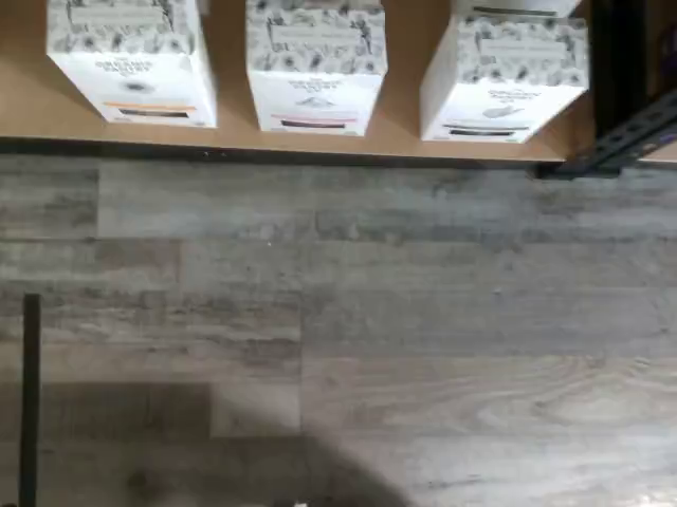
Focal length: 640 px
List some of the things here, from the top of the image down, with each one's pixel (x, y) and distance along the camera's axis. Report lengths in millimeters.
1. white cardboard box: [136, 61], 559 mm
2. white cardboard box: [317, 67], 558 mm
3. white cardboard box: [500, 79], 565 mm
4. black metal shelf: [630, 126], 627 mm
5. black metal shelf: [28, 455], 744 mm

